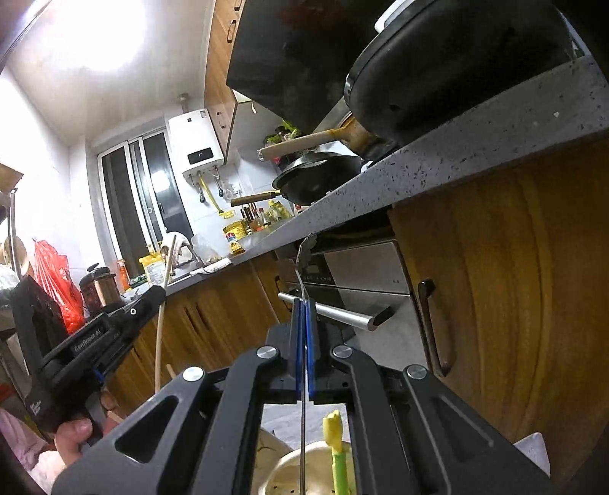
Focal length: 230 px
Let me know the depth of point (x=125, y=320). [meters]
The z-distance from the camera to point (x=125, y=320) is 0.144 meters.
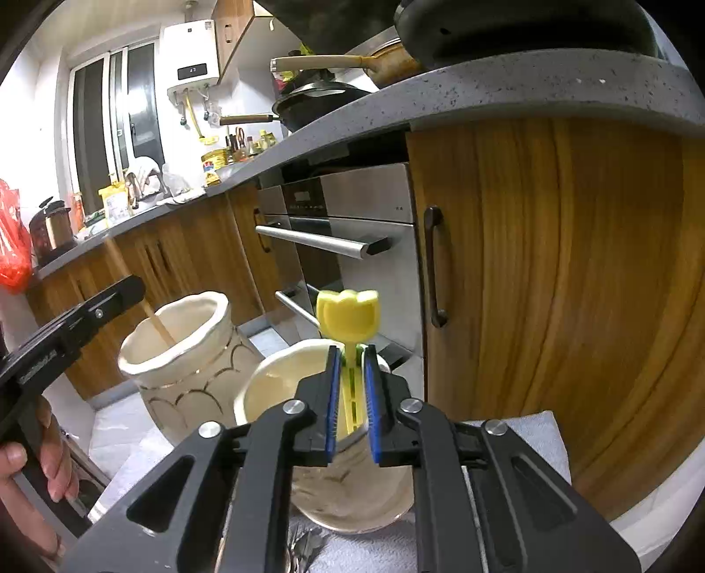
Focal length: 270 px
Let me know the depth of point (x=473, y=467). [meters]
The z-distance from the camera to point (x=473, y=467) is 0.061 meters.
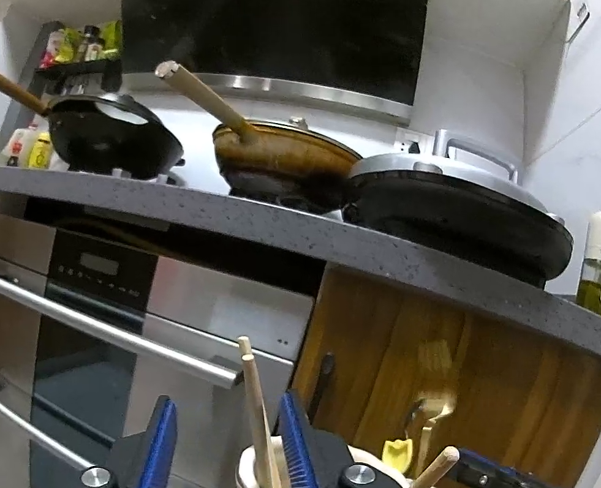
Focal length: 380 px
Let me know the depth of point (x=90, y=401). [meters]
The z-distance from the camera to point (x=90, y=401) is 0.441 meters.
